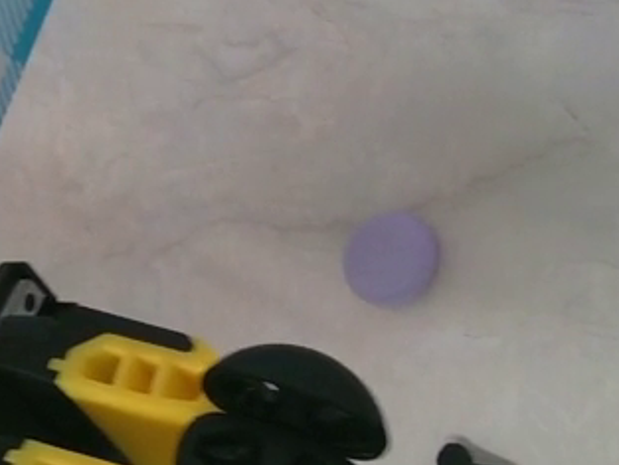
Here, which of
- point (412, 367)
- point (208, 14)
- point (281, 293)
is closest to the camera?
point (412, 367)

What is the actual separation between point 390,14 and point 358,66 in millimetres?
35

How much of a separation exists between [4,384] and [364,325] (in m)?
0.242

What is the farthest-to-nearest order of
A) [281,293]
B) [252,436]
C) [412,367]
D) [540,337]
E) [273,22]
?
[273,22]
[281,293]
[412,367]
[540,337]
[252,436]

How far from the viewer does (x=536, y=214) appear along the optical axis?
0.386m

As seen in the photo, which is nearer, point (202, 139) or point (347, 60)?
point (347, 60)

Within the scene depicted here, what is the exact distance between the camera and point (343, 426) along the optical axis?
0.605 ft

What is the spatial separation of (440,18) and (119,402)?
1.072ft

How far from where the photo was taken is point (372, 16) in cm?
48.3

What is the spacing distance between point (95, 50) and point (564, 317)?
45.3cm

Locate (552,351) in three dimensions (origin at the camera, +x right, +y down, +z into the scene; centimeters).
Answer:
(10.7, 5.3, 36.1)

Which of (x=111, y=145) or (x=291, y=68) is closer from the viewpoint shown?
(x=291, y=68)

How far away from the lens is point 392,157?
0.443 metres

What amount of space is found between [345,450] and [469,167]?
0.253m

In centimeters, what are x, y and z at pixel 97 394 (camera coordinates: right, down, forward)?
(-5.6, 4.3, 20.0)

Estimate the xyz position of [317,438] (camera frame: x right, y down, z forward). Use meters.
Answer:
(0.002, 0.050, 0.187)

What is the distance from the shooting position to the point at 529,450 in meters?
0.352

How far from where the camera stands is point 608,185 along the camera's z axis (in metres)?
0.371

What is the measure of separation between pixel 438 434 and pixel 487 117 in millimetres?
162

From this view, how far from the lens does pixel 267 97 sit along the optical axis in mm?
512

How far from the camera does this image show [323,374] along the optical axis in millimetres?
186

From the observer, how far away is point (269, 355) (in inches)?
7.43

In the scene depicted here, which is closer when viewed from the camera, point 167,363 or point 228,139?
point 167,363
